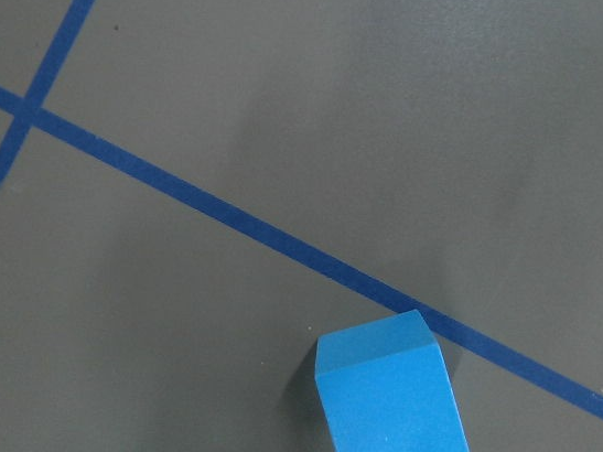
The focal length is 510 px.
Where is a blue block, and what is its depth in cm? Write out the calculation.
Location: (384, 386)
Opposite edges: (325, 412), (447, 378)
Apparent span = √((447 − 325)² + (412 − 378)²) = 127 px
Actual span ≈ 4.8 cm
Distance = focal length × actual span / apparent span = 510 × 4.8 / 127 = 19.3 cm
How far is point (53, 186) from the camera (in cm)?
25.1
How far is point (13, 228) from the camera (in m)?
0.25
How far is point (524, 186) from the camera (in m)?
0.24
